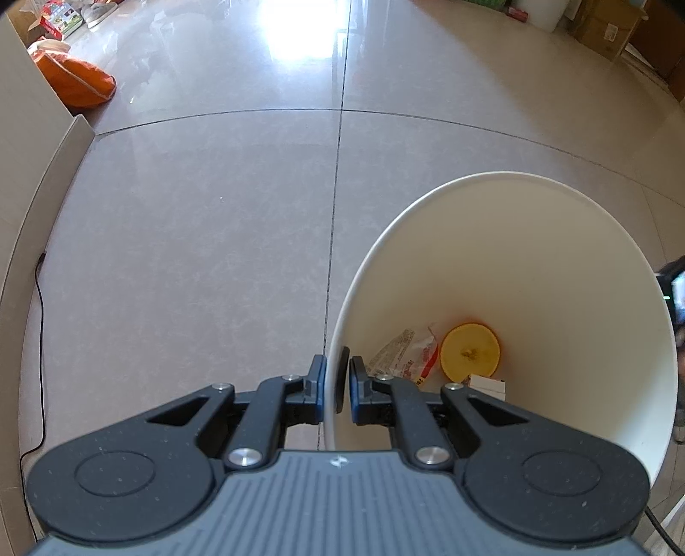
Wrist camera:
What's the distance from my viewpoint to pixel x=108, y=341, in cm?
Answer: I'd estimate 37.7 cm.
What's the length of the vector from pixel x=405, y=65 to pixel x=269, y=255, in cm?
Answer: They're about 54.8 cm apart.
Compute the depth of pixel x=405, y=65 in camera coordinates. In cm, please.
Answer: The camera is 58.9 cm from pixel x=405, y=65.
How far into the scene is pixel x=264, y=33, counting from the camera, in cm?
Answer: Estimated at 63.2 cm.
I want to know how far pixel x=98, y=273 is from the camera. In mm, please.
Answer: Approximately 408 mm.
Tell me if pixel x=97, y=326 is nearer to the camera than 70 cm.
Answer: Yes.
